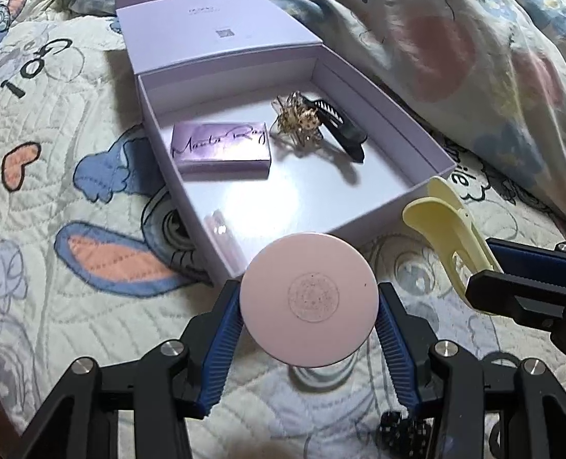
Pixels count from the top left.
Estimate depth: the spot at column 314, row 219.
263 mm.

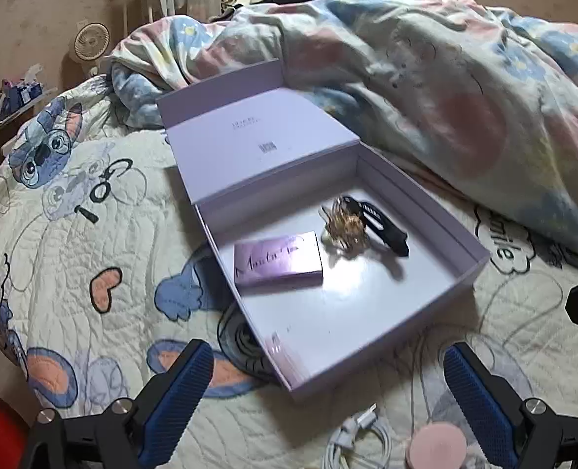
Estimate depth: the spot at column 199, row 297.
308 mm.

